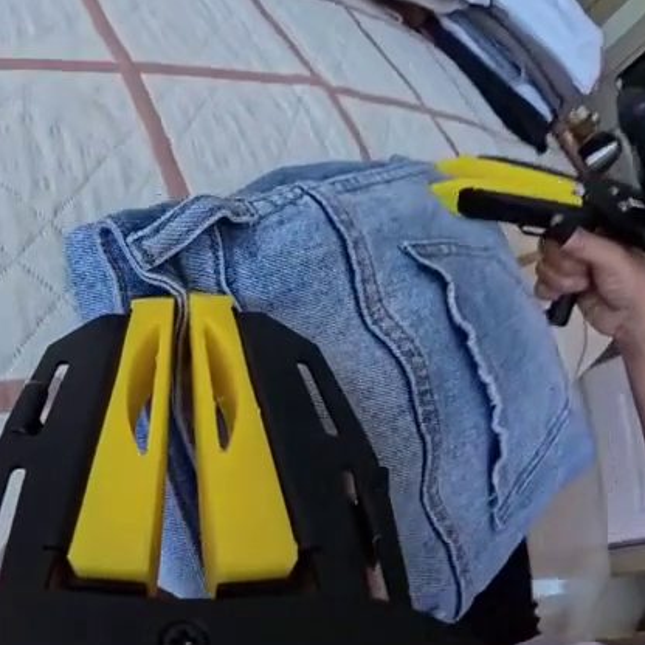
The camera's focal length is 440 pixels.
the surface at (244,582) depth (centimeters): 6.3
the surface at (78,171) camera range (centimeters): 24.4
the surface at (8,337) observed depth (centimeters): 18.2
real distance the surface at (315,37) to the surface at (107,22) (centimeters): 32.0
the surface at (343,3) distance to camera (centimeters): 70.3
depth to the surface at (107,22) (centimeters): 32.3
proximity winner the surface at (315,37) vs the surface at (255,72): surface at (255,72)
